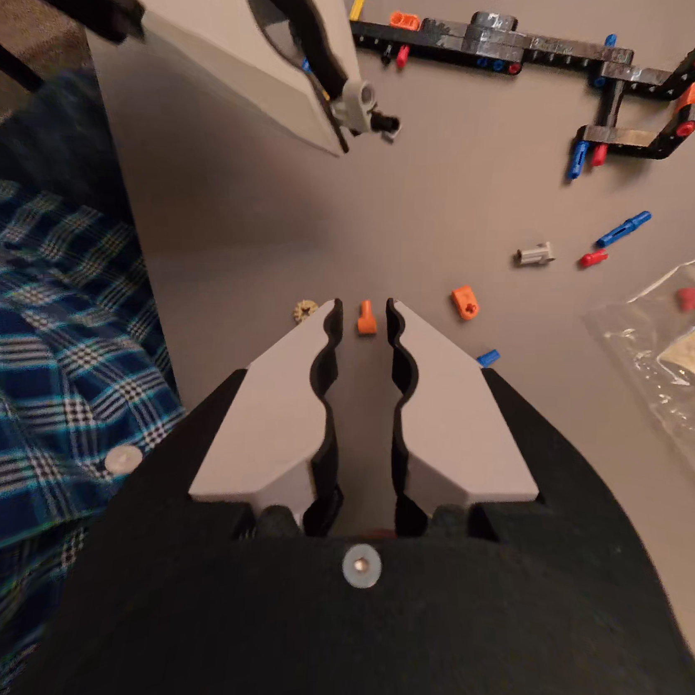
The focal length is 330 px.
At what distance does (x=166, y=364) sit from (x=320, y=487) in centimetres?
14.6

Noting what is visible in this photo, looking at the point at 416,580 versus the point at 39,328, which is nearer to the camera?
the point at 416,580

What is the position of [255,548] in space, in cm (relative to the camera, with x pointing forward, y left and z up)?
(5.3, 1.4, -3.1)

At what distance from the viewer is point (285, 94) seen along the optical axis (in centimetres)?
10.2

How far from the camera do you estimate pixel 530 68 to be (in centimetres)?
15.8

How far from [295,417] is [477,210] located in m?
0.137

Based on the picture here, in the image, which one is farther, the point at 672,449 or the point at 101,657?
the point at 672,449

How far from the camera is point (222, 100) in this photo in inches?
7.25

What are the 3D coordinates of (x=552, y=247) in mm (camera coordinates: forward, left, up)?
(150, -97, 47)

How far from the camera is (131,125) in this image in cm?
19.1

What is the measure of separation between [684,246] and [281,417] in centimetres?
18.9

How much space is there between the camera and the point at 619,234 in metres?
0.141

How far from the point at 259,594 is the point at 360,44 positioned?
0.232 m

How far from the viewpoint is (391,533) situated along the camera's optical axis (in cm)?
15.4

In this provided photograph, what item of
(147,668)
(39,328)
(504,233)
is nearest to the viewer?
(147,668)

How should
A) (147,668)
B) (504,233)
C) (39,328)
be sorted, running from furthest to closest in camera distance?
(504,233), (39,328), (147,668)

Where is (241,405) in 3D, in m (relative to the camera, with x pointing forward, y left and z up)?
(0.084, 0.025, -0.014)

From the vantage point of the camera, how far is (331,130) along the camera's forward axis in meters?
0.114

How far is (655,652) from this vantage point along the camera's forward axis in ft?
0.144

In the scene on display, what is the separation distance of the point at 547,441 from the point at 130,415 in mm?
134

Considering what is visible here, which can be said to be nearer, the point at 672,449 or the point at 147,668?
the point at 147,668

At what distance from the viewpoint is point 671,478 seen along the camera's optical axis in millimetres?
136

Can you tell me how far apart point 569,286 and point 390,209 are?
0.303ft
